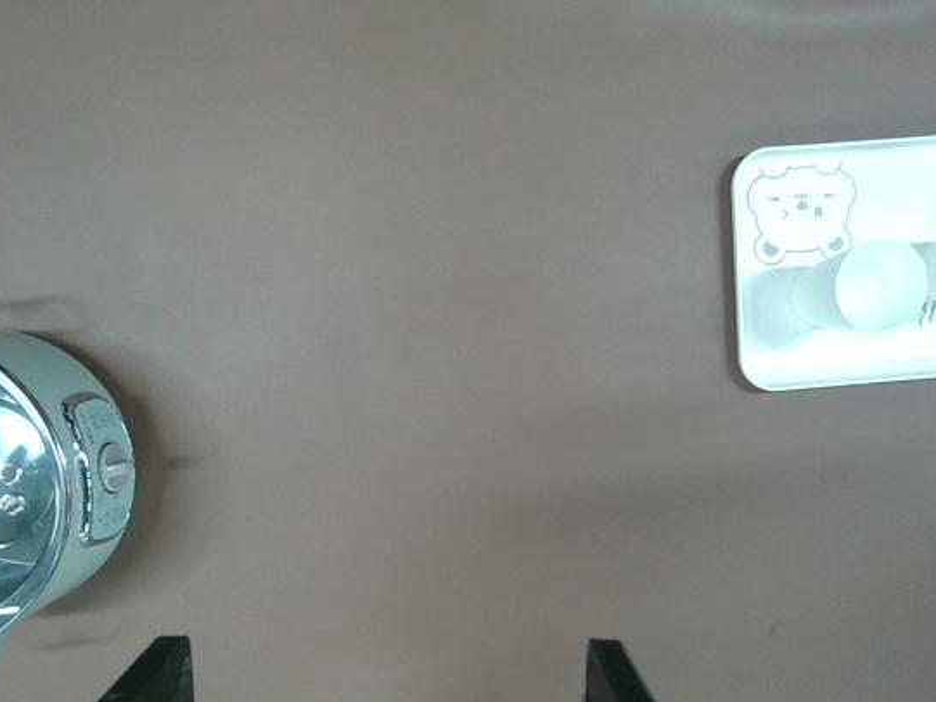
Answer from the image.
| the white cup at column 872, row 286 grip opening | 67 millimeters |
| the white cup at column 872, row 286 observed depth | 537 millimeters |
